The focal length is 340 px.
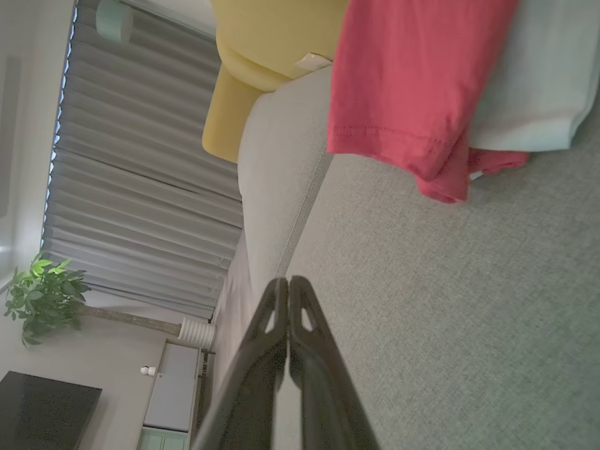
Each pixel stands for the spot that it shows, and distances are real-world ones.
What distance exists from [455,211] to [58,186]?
430.5 centimetres

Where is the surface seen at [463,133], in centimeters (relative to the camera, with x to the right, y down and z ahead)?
(7.3, -4.0, 16.0)

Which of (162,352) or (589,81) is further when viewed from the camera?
(162,352)

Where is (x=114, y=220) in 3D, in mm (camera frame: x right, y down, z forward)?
(-2065, -56, 3763)

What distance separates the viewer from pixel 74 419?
7.535 ft

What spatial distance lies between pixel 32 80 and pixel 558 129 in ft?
13.982

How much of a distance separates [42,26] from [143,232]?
2.104 m

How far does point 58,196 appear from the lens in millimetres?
3591

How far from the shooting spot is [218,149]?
2.931 meters

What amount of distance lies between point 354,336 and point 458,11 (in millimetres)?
188

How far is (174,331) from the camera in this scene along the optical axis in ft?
11.532

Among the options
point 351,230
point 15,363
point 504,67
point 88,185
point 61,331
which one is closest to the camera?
point 504,67

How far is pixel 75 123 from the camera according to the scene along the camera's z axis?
134.79 inches

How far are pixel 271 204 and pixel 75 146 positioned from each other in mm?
3587

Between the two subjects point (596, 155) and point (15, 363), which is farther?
point (15, 363)

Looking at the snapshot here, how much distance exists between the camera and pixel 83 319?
3.387 m

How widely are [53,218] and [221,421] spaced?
4488 mm

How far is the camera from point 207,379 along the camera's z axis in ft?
10.323

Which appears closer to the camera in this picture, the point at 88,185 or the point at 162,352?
the point at 162,352

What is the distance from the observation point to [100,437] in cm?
231.7

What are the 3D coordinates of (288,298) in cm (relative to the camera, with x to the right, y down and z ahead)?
(-0.3, 2.0, 9.1)

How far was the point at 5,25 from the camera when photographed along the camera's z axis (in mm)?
2710

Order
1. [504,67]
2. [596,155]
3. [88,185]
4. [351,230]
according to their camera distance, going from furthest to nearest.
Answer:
1. [88,185]
2. [351,230]
3. [504,67]
4. [596,155]
